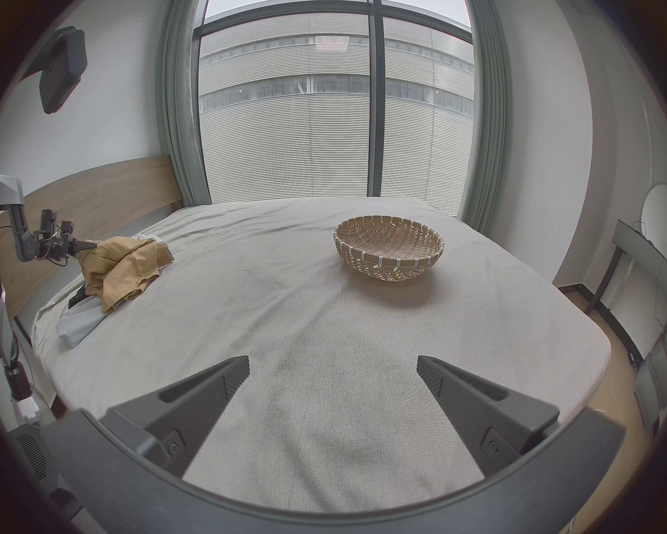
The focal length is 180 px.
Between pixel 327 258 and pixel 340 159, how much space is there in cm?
116.0

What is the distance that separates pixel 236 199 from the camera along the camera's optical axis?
4.606 ft

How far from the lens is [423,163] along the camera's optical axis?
1242mm

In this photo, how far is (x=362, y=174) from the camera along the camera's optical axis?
1.382 m

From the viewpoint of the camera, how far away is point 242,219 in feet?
2.693

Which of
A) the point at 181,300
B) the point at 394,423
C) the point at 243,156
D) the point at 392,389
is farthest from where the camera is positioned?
the point at 243,156

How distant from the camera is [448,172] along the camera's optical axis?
126.0 centimetres

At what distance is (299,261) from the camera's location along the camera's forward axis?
0.483 m

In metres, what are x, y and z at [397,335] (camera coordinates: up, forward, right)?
(-0.110, 0.272, 0.103)

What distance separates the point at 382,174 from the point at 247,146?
3.539ft

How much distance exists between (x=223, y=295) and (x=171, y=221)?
3.476 ft

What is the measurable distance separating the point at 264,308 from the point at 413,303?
287 millimetres

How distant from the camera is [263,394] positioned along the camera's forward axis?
0.194 meters

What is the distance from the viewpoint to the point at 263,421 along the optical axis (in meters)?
0.164

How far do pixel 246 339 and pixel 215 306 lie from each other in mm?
129

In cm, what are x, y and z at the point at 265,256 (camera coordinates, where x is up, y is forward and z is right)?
(2.9, 50.7, -19.7)

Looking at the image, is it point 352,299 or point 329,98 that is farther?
point 329,98

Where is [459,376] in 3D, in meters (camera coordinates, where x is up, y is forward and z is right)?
(-0.047, 0.062, 0.055)

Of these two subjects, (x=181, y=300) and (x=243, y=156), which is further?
(x=243, y=156)

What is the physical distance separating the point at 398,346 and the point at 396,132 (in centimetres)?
146.5

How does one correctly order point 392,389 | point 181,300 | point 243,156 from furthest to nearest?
point 243,156 > point 181,300 > point 392,389

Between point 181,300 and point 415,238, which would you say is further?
point 415,238

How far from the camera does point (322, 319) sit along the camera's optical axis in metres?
0.305
